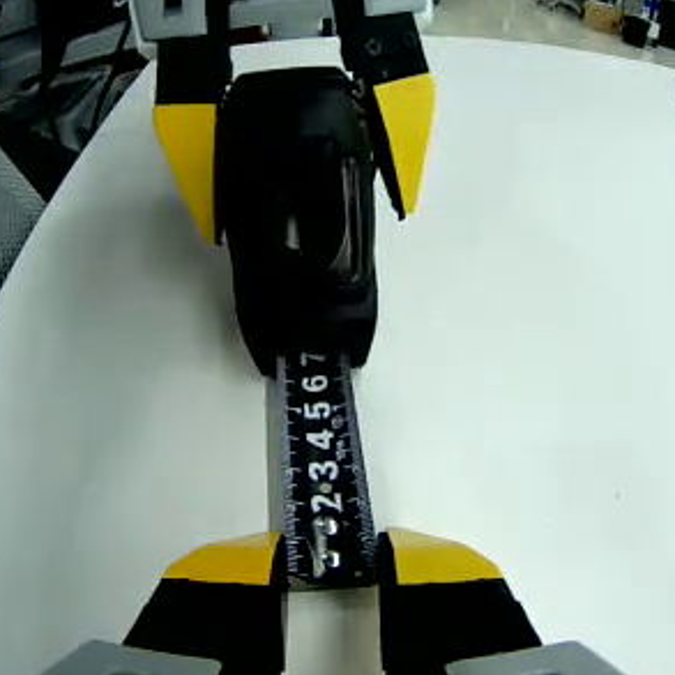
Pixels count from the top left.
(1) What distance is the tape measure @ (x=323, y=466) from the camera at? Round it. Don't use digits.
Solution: Thirteen centimetres
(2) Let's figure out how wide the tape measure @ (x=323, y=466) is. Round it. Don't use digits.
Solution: Two centimetres
